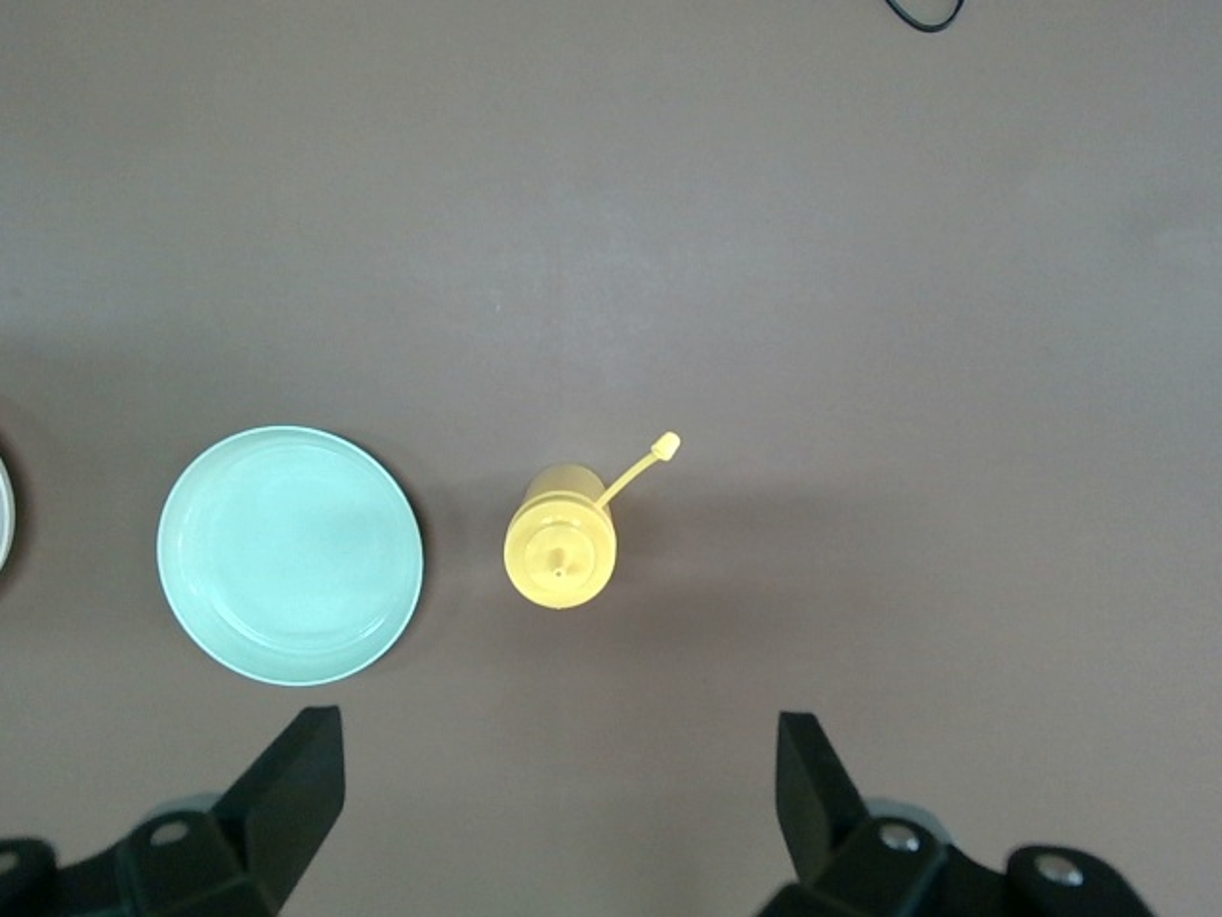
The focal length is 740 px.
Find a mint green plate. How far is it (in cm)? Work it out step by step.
Location: (291, 553)
Edges: (159, 555), (421, 555)
Span in pixels = 421 - 159 = 262 px
Actual span: about 19.5 cm
Depth = focal length * actual span / span in pixels = 740 * 19.5 / 262 = 55.1 cm
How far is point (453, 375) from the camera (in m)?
0.56
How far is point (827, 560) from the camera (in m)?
0.57
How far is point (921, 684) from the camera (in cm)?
58.8
